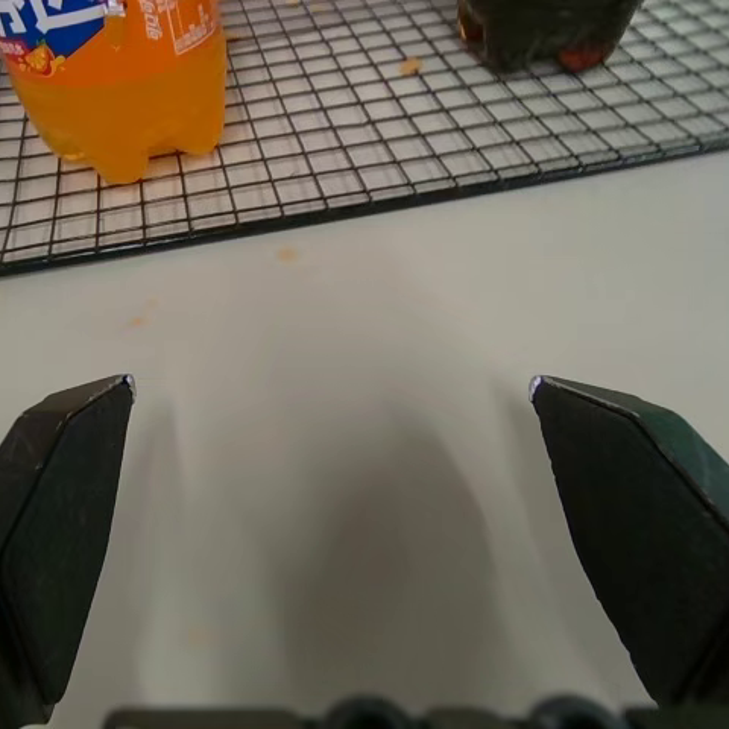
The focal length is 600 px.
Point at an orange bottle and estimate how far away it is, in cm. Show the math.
Pixel: (117, 75)
Edges: (17, 91), (224, 91)
Apparent size = 224 - 17 = 207 px
Physical size: about 5.8 cm
Distance from the camera = focal length * physical size / apparent size = 600 * 5.8 / 207 = 16.8 cm
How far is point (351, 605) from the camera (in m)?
0.102
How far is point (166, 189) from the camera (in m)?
0.182
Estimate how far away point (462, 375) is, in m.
0.132
